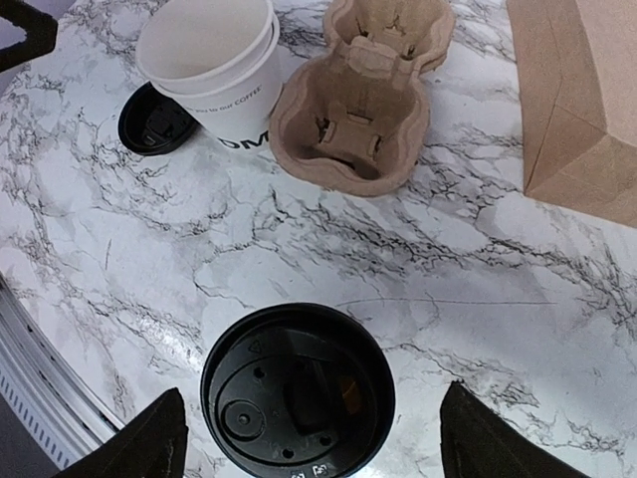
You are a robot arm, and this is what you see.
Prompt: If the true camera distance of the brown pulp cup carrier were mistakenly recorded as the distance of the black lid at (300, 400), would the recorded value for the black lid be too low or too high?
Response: too high

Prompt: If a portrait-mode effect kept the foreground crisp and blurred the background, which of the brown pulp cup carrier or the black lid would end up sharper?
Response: the black lid

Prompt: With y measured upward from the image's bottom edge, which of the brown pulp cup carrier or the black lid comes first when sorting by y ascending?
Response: the black lid

